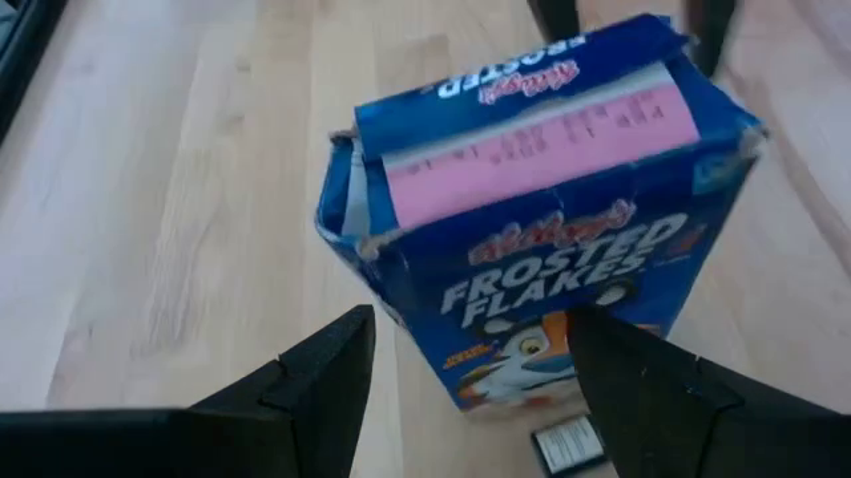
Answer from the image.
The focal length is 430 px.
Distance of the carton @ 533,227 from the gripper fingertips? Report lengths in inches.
I estimate 1.8in.
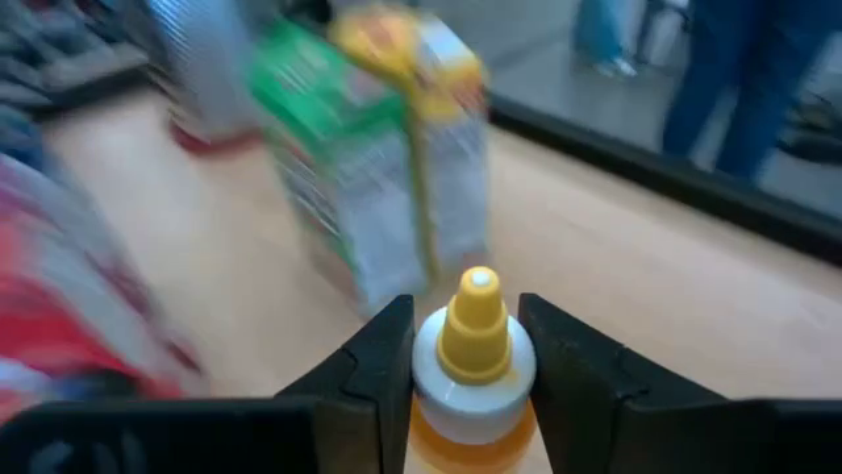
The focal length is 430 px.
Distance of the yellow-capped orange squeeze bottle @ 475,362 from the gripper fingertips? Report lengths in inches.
I estimate 1.1in.
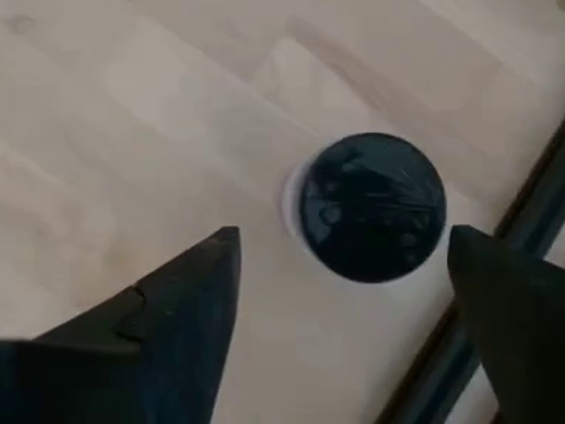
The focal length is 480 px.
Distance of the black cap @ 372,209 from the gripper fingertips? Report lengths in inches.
I estimate 1.3in.
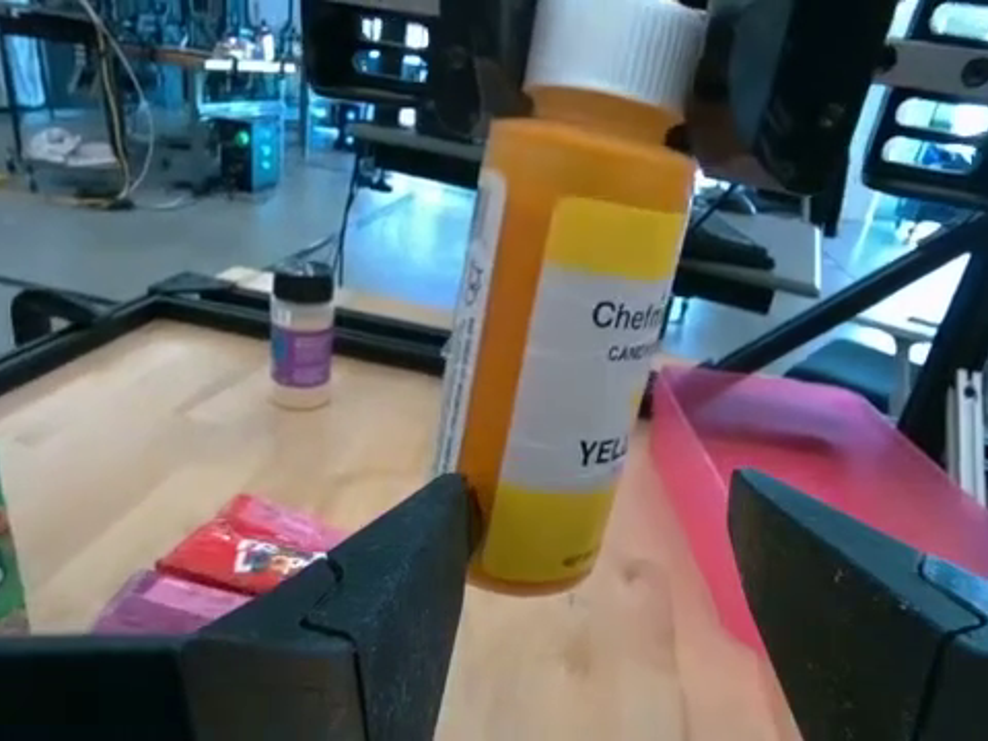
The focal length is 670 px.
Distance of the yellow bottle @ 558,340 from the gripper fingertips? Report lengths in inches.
I estimate 1.1in.
